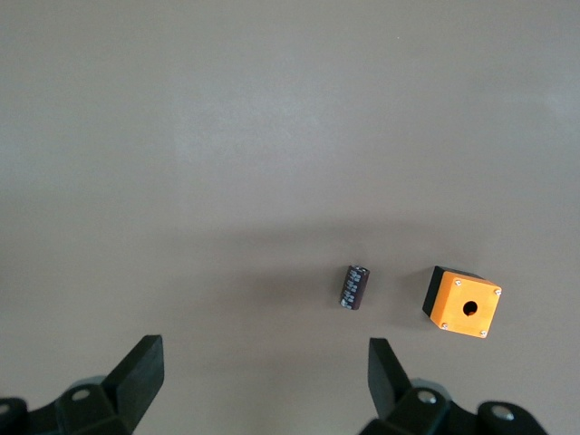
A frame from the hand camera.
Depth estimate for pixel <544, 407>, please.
57.9 cm
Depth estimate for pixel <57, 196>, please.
51.2 cm
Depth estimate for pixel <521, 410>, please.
9.8 cm
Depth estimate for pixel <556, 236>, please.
53.6 cm
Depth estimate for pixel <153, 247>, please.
52.6 cm
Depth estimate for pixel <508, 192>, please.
52.5 cm
